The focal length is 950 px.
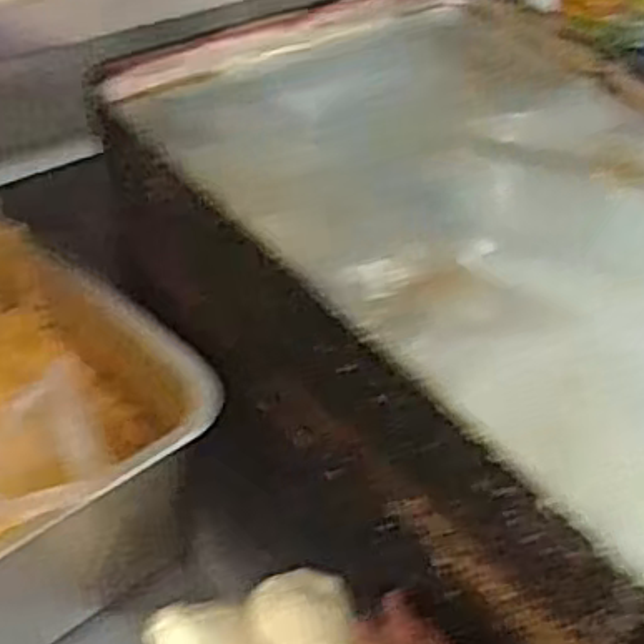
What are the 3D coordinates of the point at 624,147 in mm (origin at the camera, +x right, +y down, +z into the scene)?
(242, -136, 769)

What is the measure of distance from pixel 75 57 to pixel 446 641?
617 millimetres

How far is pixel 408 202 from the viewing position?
0.806 metres

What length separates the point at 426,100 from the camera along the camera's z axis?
0.835 metres

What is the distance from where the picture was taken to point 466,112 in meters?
0.829

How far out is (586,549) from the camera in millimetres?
442

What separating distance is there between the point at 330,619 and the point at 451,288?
0.773 ft

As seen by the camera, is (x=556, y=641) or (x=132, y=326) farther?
(x=132, y=326)

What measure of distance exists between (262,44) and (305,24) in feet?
0.172

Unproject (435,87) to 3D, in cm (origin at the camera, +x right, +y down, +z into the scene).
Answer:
(9.7, -19.3, 82.9)

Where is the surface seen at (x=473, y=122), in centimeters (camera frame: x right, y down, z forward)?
(13.0, -16.6, 83.0)

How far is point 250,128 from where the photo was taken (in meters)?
0.852

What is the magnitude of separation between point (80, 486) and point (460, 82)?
1.620ft

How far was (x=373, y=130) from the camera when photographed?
0.852 metres

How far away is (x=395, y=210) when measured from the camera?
80.1cm

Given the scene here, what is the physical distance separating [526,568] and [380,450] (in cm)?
13.3

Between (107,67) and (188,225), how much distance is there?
0.185 meters

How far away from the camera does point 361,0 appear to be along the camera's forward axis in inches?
36.03

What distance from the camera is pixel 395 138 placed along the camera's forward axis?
0.849 meters
